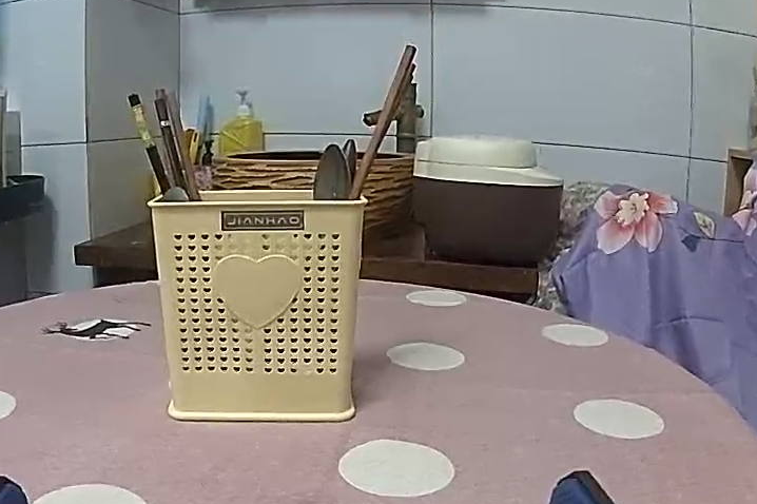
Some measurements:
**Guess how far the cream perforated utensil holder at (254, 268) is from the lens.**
42.3 centimeters

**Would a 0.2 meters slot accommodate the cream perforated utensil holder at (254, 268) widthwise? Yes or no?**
yes

